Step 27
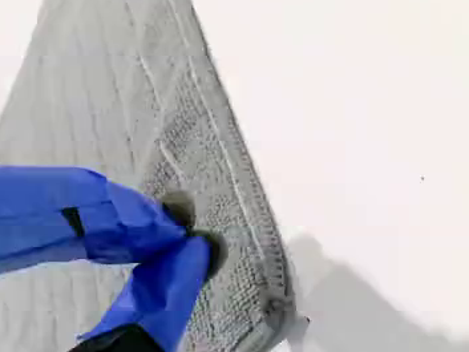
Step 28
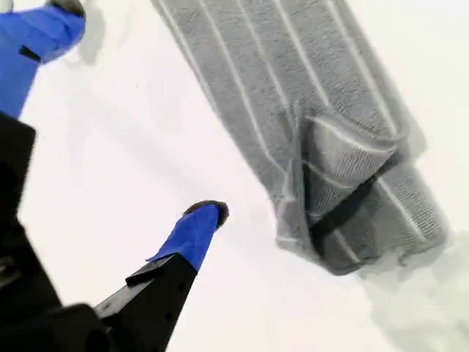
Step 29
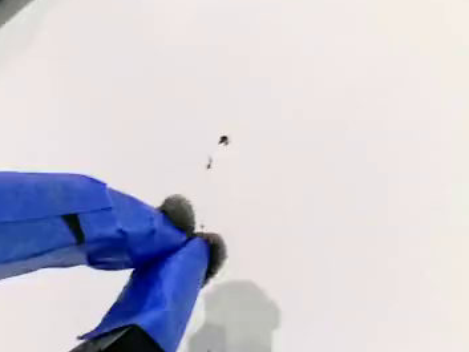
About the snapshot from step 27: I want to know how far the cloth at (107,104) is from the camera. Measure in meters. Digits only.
0.280
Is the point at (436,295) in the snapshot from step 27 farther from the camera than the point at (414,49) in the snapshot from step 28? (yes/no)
no
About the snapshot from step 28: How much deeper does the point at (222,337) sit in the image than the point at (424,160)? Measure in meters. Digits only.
0.081
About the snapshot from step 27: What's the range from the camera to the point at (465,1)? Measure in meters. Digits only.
0.124
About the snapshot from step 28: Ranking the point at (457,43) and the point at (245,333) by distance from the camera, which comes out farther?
point at (245,333)
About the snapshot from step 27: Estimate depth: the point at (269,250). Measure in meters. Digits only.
0.161
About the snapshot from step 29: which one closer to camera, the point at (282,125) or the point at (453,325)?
point at (453,325)
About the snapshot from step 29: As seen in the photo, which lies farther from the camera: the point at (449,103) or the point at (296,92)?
point at (296,92)
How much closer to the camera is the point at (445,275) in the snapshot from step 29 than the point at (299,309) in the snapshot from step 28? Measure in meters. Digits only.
0.087
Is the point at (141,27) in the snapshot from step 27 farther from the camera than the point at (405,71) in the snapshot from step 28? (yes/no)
yes
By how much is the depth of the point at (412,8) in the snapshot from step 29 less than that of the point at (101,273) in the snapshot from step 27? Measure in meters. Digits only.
0.083
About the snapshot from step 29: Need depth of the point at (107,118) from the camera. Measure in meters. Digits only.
0.210
